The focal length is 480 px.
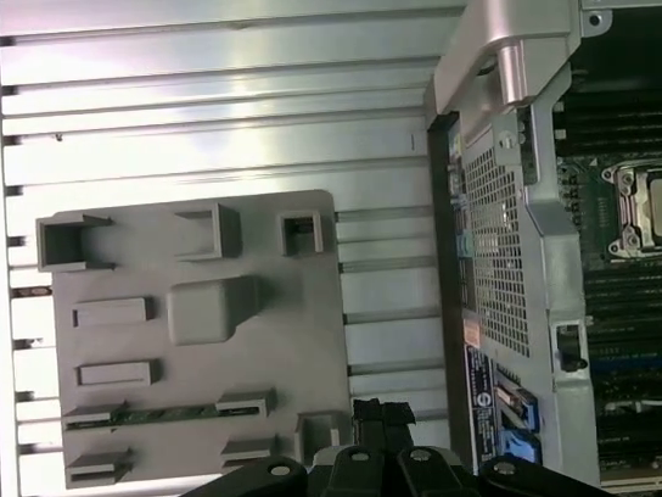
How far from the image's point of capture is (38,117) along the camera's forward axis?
0.38m

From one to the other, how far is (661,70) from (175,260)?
0.37 meters

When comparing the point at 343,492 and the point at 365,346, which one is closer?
the point at 343,492

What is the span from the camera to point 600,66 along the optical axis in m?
0.30

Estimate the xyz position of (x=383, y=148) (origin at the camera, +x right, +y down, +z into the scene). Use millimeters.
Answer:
(42, -79, 376)

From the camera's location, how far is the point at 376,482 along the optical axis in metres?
0.10

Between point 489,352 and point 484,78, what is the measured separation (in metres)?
0.16

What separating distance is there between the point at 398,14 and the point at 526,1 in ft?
0.62

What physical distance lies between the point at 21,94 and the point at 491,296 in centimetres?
38.6

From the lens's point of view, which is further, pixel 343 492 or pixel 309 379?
pixel 309 379

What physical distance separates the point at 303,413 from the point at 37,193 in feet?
0.88

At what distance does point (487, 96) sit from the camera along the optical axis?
264mm

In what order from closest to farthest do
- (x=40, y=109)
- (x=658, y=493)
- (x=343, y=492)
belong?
(x=343, y=492) → (x=658, y=493) → (x=40, y=109)

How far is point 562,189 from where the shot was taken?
0.35 metres

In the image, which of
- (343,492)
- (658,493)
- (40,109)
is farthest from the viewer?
(40,109)

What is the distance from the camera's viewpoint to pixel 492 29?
0.696 ft

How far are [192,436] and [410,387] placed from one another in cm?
16.9

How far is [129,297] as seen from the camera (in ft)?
1.19

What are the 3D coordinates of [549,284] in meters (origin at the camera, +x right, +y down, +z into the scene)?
(0.094, 0.015, 0.204)

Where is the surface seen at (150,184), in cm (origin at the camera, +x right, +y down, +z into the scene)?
(-14.1, -5.0, 38.0)

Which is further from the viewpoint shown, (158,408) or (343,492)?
(158,408)

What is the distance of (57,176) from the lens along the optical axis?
1.253 ft

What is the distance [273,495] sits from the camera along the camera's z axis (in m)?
0.10
